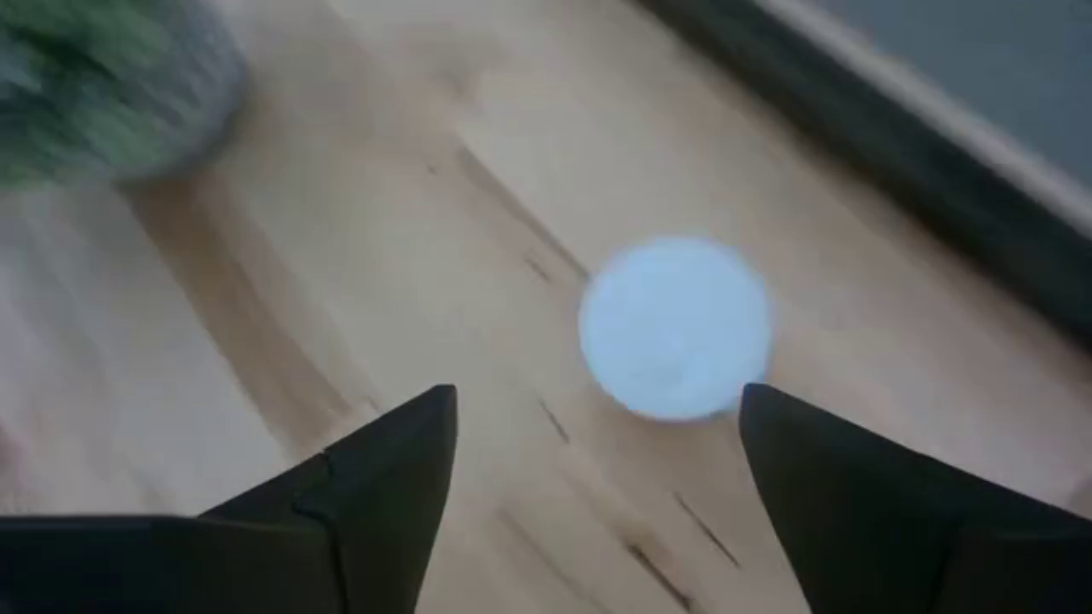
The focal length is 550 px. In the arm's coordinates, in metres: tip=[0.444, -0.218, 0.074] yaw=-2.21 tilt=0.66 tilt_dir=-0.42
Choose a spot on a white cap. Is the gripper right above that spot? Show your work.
White cap: pixel (676, 333)
Spot straight below the gripper: (619, 434)
Offset right in the picture ≈ 0.017 m
Offset up in the picture ≈ 0.019 m
Picture right, in the arm's axes = (cos(yaw), sin(yaw)) = (cos(-2.21), sin(-2.21)) = (-0.597, -0.803)
Picture up, in the arm's axes = (-sin(yaw), cos(yaw)) = (0.803, -0.597)
Move = offset right * picture right + offset up * picture up = 0.017 * (-0.597, -0.803) + 0.019 * (0.803, -0.597) = (0.005, -0.025) m
New position = tip + move = (0.444, -0.218) + (0.005, -0.025) = (0.449, -0.243) m
Length of the move = sqrt(0.005^2 + (-0.025)^2) = 0.025 m
Lined up (within 0.02 m)? 0.025 >= 0.02, so no
